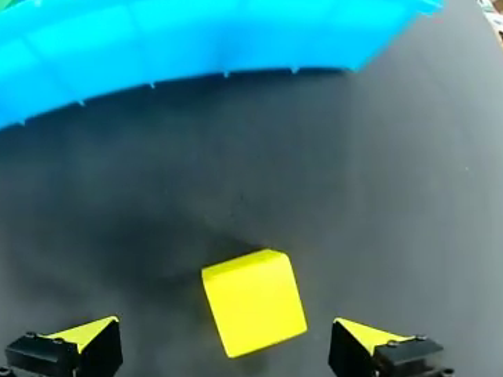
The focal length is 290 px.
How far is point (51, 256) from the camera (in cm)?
11.8
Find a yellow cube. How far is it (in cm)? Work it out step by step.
Position in the image: (253, 294)
Edges: (213, 315), (295, 287)
Apparent size = √((295 - 213)² + (315 - 287)²) = 87 px
Actual size ≈ 3.0 cm
Depth = focal length × actual size / apparent size = 290 × 3.0 / 87 = 10.0 cm
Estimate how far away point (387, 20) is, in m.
0.08
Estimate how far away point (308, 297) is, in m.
0.13
